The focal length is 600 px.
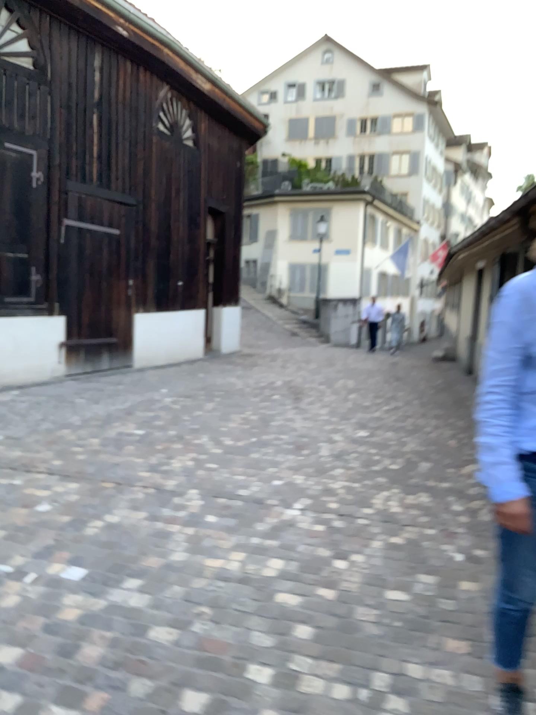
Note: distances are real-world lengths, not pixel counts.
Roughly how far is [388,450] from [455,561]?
1.97 m

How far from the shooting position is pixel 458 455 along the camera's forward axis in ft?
15.7

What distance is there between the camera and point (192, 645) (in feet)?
7.21

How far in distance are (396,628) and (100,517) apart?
5.74 feet

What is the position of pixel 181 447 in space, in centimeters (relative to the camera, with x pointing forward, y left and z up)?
(482, 68, -78)

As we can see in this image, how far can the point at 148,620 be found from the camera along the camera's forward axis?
7.71 feet

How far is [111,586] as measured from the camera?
102 inches

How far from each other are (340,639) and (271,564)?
25.2 inches

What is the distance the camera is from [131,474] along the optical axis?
4.08 m

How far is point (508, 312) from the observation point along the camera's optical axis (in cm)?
162

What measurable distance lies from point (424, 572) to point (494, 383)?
4.95ft

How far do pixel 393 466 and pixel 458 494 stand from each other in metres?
0.64

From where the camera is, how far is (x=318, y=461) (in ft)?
14.9

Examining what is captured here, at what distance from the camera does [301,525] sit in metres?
3.31

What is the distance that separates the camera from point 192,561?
2.85m

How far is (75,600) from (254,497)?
1.45m

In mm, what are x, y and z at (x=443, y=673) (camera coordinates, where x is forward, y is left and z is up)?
(2088, -615, -1123)

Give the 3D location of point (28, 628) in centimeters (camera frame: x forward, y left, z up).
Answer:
(227, 90, -105)
